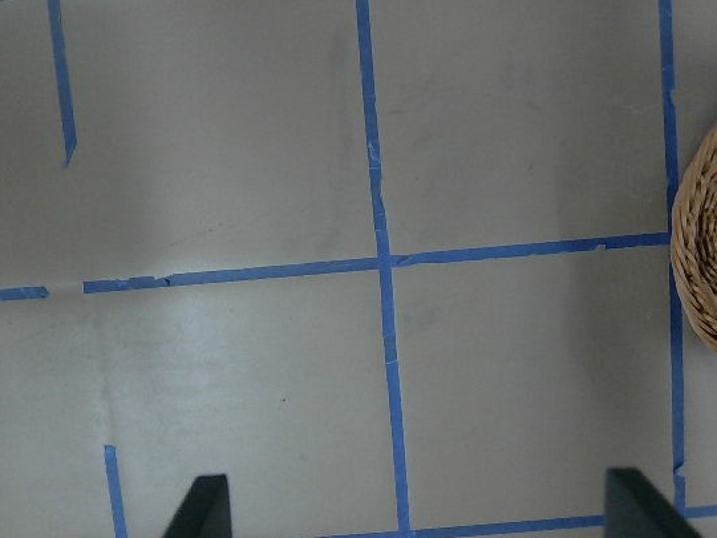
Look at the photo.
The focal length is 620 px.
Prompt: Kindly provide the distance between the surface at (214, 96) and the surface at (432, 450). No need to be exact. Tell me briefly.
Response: Close to 343 millimeters.

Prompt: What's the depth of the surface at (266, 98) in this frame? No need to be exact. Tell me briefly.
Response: It's about 491 millimeters away.

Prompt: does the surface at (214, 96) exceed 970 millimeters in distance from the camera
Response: No

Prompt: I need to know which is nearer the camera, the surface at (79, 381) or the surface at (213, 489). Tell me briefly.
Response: That would be the surface at (213, 489).

